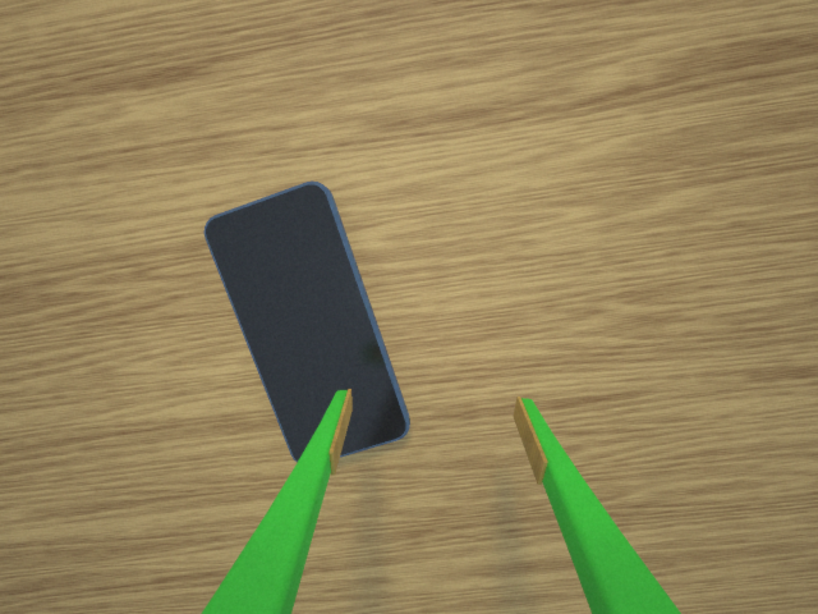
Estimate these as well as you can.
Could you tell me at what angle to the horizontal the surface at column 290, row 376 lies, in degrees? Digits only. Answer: 0
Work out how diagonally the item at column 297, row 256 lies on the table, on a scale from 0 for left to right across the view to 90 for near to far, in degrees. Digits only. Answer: 72
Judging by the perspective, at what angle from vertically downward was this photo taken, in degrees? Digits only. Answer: 8
